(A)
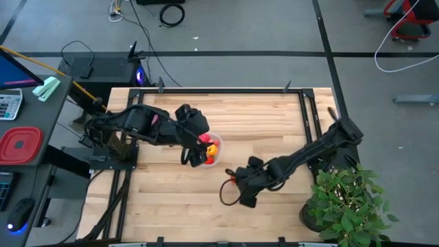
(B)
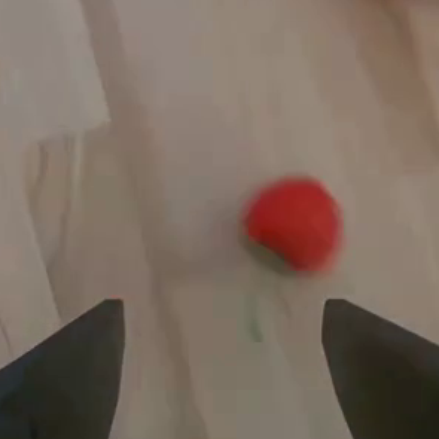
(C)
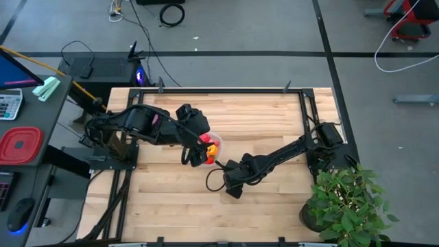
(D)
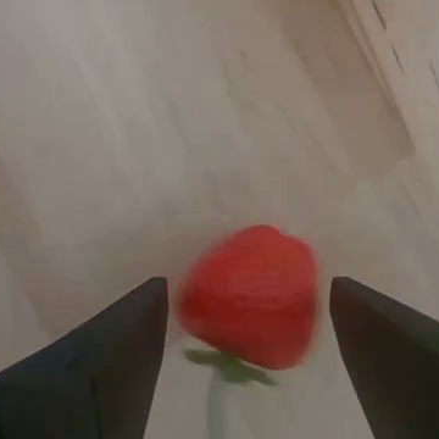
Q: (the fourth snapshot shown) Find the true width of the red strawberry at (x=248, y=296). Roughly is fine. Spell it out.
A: Four centimetres
